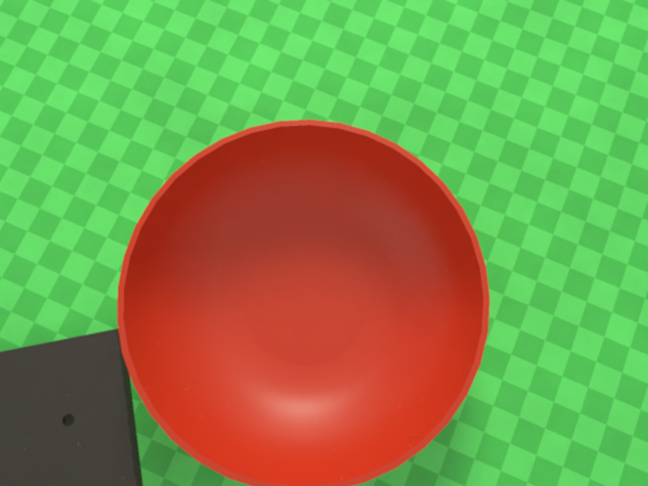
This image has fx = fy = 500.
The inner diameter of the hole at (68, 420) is 0.6 centimeters.
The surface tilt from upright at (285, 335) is 90°.
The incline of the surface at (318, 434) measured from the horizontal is 43°.
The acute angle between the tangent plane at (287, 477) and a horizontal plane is 78°.
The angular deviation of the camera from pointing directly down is 11°.
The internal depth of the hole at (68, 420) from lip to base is 0.3 centimeters.
